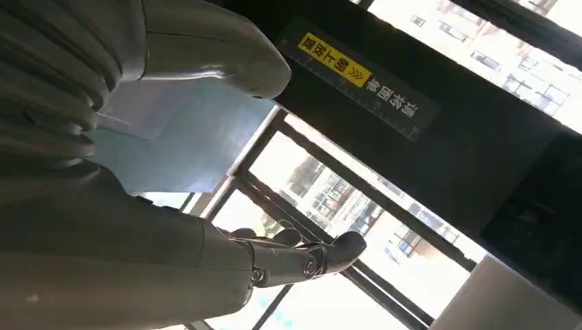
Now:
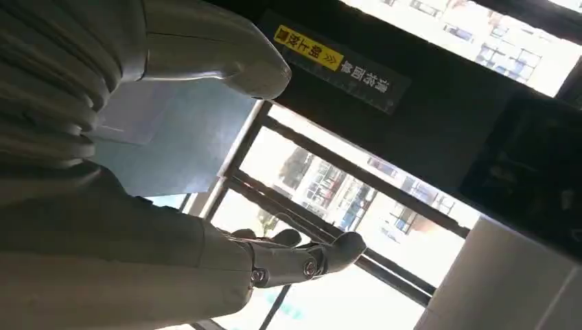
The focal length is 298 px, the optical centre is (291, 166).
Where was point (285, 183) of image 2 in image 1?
[293, 190]
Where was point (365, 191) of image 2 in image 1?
[372, 208]
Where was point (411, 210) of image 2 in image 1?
[416, 234]
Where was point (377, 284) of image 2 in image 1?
[373, 305]
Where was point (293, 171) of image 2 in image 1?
[302, 179]
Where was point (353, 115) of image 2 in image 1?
[374, 138]
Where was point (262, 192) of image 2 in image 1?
[268, 197]
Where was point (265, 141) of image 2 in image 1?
[278, 147]
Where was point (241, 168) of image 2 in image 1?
[250, 169]
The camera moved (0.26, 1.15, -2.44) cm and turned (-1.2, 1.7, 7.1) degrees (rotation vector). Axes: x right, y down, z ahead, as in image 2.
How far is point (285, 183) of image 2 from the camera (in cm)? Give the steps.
Match in image 1: (293, 190)
Lens distortion: small
Corrected for the turn = (293, 190) rotated by (1.2, -1.7, -7.1) degrees = (287, 184)
Disparity in x = 287 - 285 = 2 px, too small to triangulate
Depth by eye ≈ 259.1 cm
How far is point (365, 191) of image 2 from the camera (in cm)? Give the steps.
Match in image 1: (372, 208)
Lens distortion: small
Corrected for the turn = (372, 208) rotated by (1.2, -1.7, -7.1) degrees = (367, 192)
Disparity in x = 367 - 365 = 2 px, too small to triangulate
Depth by eye ≈ 250.5 cm
